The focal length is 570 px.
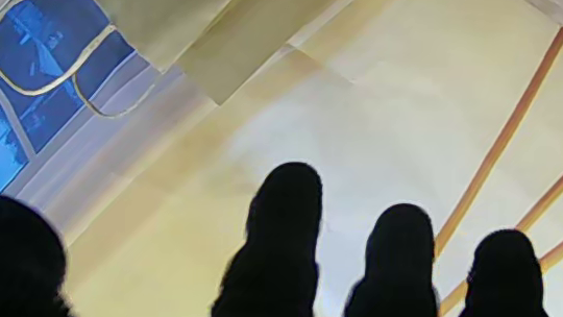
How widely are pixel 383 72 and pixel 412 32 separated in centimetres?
5.6

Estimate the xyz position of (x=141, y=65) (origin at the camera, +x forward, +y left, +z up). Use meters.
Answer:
(0.685, 0.160, 0.109)

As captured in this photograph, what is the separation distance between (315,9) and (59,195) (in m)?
0.368

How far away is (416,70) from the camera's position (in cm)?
61.9

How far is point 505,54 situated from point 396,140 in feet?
0.468

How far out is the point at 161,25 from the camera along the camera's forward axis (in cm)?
43.8

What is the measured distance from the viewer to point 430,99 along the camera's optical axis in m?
0.604

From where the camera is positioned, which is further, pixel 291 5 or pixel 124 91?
pixel 124 91

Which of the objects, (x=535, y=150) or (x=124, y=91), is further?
(x=124, y=91)

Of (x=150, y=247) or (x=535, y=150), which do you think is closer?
(x=535, y=150)

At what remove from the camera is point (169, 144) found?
67.0 centimetres

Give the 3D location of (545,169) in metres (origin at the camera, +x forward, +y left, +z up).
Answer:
(0.523, -0.254, -0.010)

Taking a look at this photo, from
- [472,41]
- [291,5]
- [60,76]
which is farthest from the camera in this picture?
[60,76]

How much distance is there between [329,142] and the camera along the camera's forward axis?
2.083ft

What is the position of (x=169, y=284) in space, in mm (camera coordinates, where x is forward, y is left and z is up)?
(616, 116, -133)

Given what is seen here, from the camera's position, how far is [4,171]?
0.684 metres

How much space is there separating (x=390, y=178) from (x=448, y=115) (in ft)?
0.299

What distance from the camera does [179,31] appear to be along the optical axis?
17.05 inches

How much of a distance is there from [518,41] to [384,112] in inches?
6.20

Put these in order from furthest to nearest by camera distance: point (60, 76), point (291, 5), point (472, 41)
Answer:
point (60, 76) > point (472, 41) > point (291, 5)

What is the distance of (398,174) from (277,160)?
13.5cm

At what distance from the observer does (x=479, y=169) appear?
1.837ft

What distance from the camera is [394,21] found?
64.6cm
